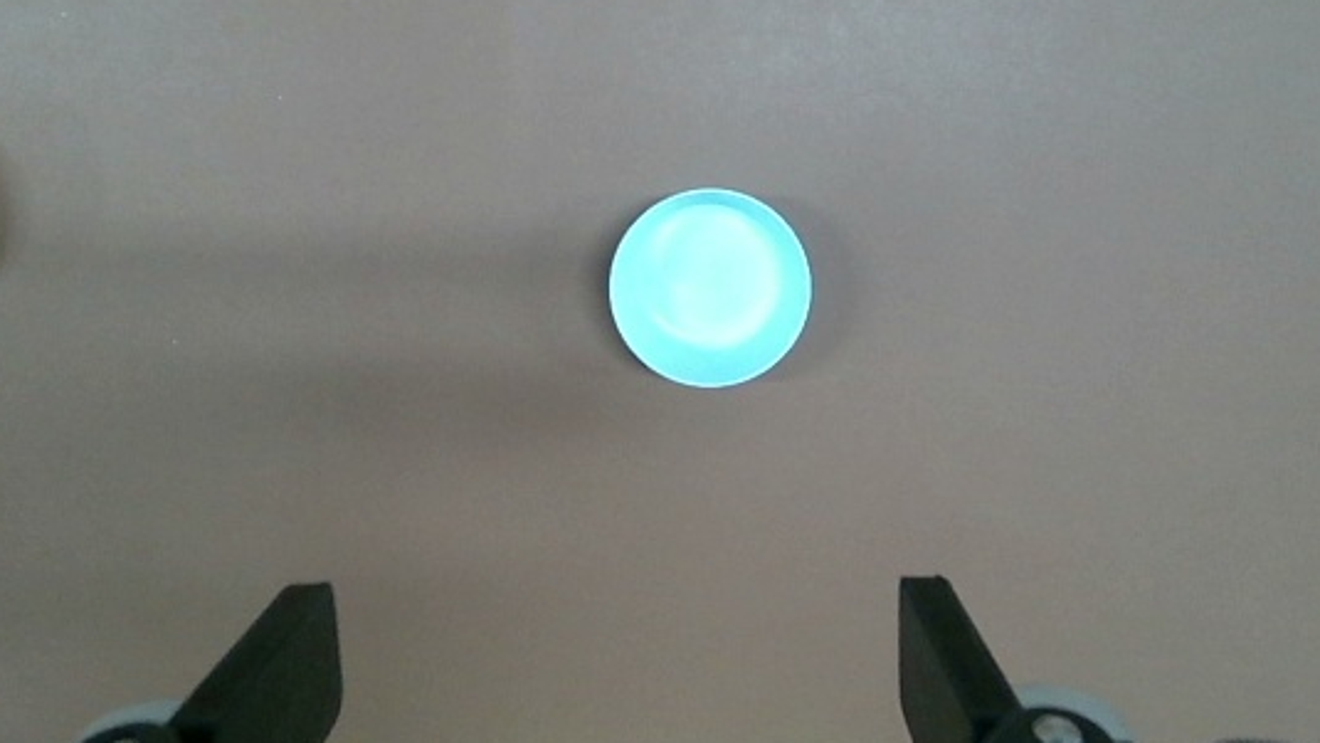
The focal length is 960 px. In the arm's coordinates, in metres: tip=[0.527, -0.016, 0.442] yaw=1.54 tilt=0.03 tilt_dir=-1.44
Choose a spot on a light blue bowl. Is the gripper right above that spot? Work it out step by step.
Light blue bowl: pixel (711, 282)
Going straight down, the gripper lands at: (680, 257)
Offset right in the picture ≈ 0.019 m
Offset up in the picture ≈ -0.016 m
Picture right, in the arm's axes = (cos(yaw), sin(yaw)) = (cos(1.54), sin(1.54)) = (0.031, 1.000)
Picture up, in the arm's axes = (-sin(yaw), cos(yaw)) = (-1.000, 0.031)
Move = offset right × picture right + offset up × picture up = 0.019 × (0.031, 1.000) + (-0.016) × (-1.000, 0.031) = (0.017, 0.019) m
Goal = tip + move = (0.527, -0.016) + (0.017, 0.019) = (0.544, 0.003) m
Distance to move = √(0.017² + 0.019²) = 0.025 m
Lined up (within 0.02 m)? 0.025 ≥ 0.02, so no
